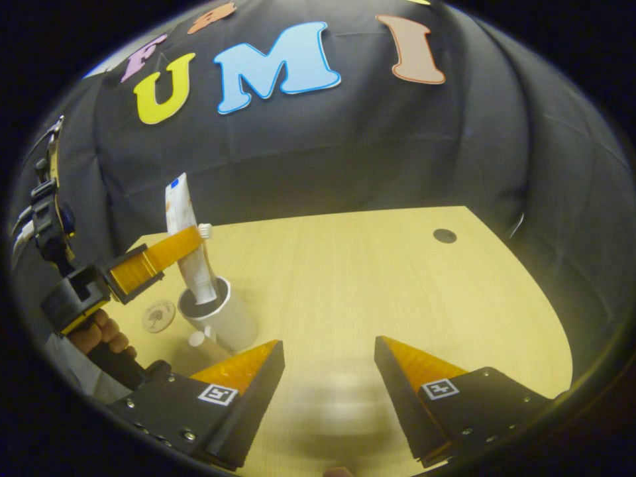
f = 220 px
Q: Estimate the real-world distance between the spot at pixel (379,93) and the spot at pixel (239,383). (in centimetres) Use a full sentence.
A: The straight-line distance between the spot at pixel (379,93) and the spot at pixel (239,383) is 60.2 cm.
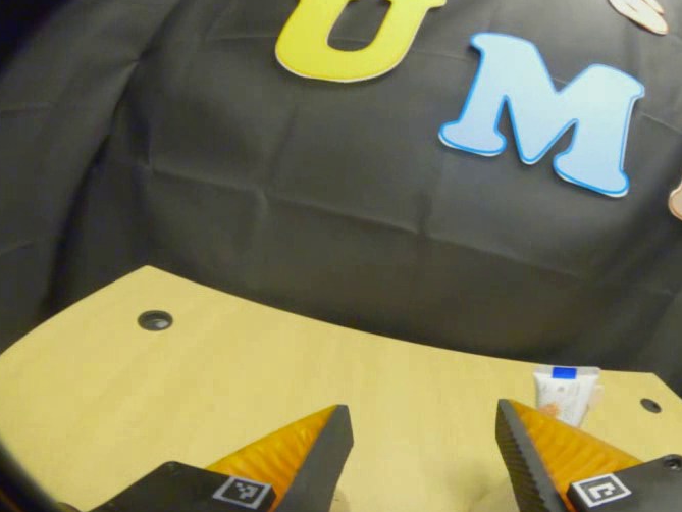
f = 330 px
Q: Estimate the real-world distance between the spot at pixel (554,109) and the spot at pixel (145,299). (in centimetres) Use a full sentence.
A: The straight-line distance between the spot at pixel (554,109) and the spot at pixel (145,299) is 87.4 cm.
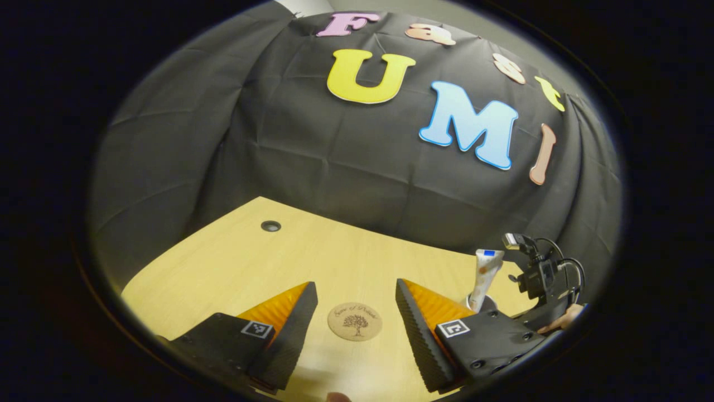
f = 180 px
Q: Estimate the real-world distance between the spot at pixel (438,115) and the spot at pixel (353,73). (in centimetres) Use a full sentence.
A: The straight-line distance between the spot at pixel (438,115) and the spot at pixel (353,73) is 41.5 cm.
